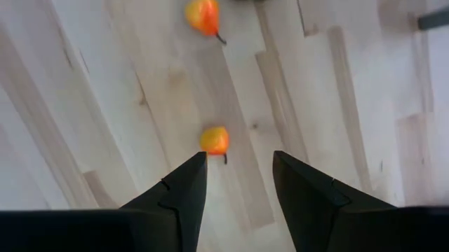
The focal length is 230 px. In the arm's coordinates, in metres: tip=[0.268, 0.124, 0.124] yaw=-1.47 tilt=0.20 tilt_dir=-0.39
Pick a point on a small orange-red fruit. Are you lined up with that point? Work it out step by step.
Small orange-red fruit: pixel (215, 140)
Spot straight below the gripper: (222, 118)
Gap right in the picture ~ -0.009 m
Gap up in the picture ~ -0.017 m
Picture right, in the arm's axes = (cos(yaw), sin(yaw)) = (cos(-1.47), sin(-1.47)) = (0.101, -0.995)
Picture up, in the arm's axes = (-sin(yaw), cos(yaw)) = (0.995, 0.101)
Move = gap right * picture right + gap up * picture up = -0.009 * (0.101, -0.995) + (-0.017) * (0.995, 0.101) = (-0.018, 0.007) m
Target = tip + move = (0.268, 0.124) + (-0.018, 0.007) = (0.250, 0.131) m
Length of the move = sqrt((-0.018)**2 + 0.007**2) = 0.019 m
Lined up (within 0.02 m)? 0.019 < 0.02, so yes
